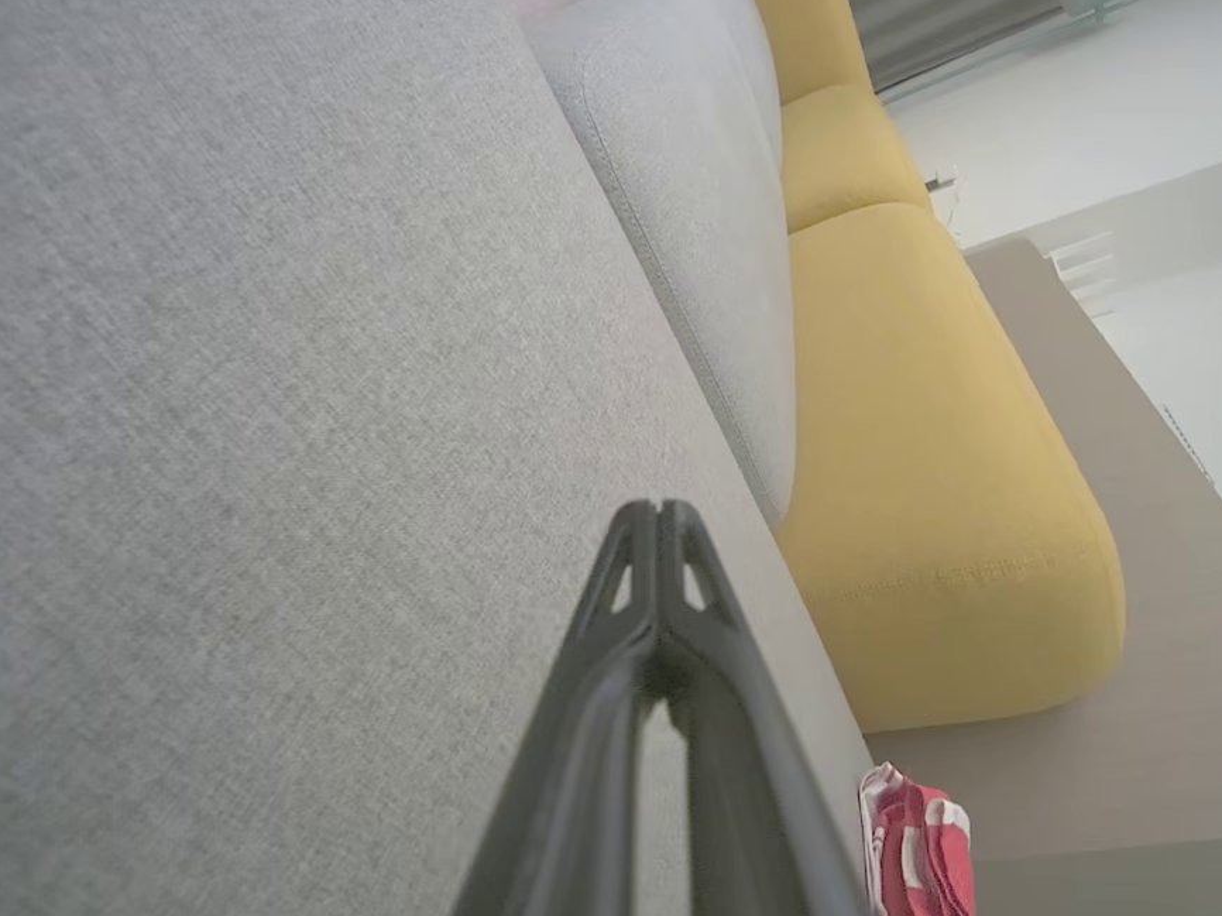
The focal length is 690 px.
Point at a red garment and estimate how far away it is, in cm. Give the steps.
Location: (919, 857)
Edge pixels: (867, 855), (969, 849)
Size in the image = sqrt((969 - 867)^2 + (855 - 849)^2) = 102 px
True size: about 7.2 cm
Depth = focal length * true size / size in the image = 690 * 7.2 / 102 = 48.7 cm
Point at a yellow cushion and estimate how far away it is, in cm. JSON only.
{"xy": [944, 535], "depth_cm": 77.2}
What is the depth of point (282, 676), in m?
0.142
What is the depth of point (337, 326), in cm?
17.5
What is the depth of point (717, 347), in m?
0.671
